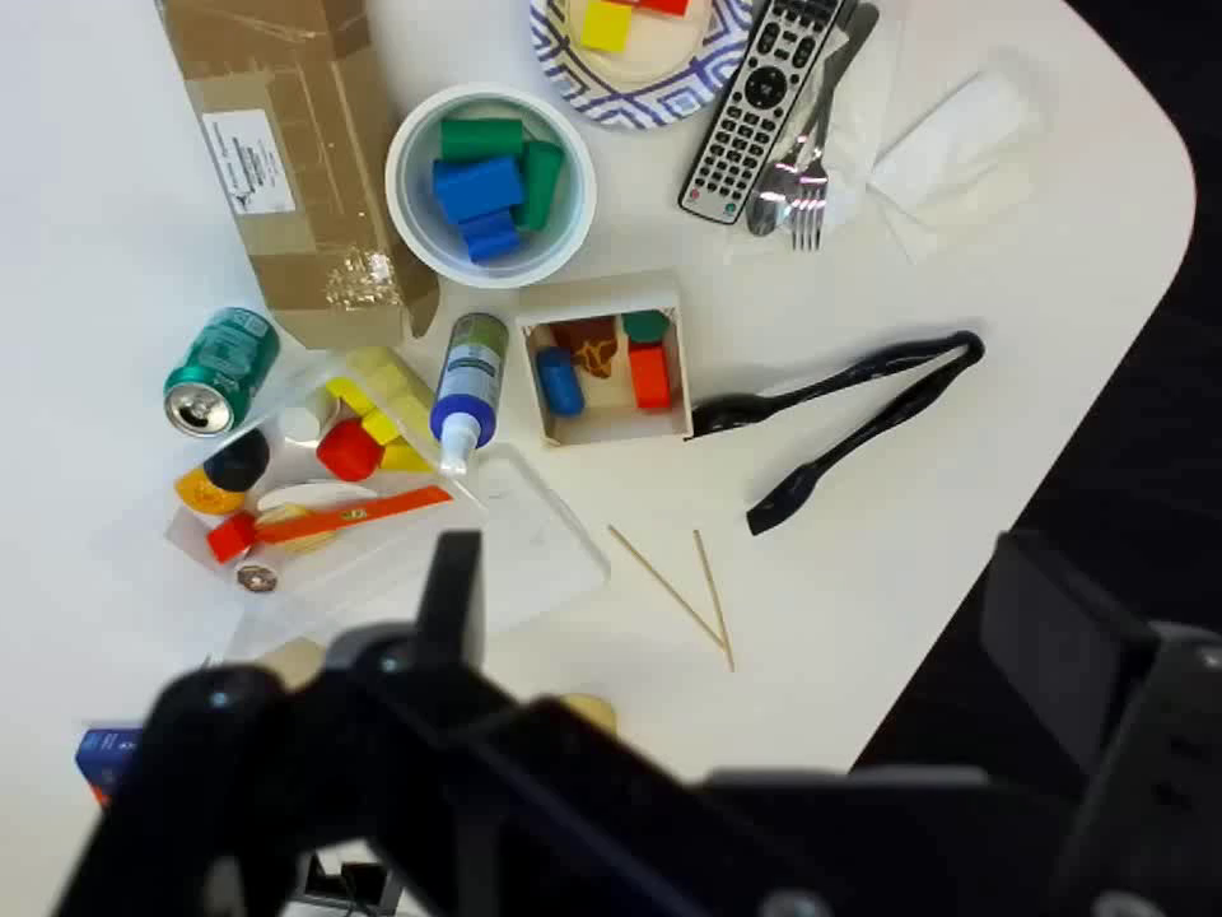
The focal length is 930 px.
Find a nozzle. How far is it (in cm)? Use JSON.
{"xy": [460, 445], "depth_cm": 67.8}
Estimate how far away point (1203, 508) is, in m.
1.958
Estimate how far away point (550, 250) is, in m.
0.699
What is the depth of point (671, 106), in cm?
67.8
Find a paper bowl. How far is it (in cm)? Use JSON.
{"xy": [626, 105], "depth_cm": 68.3}
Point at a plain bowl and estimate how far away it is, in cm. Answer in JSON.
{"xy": [434, 242], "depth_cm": 70.3}
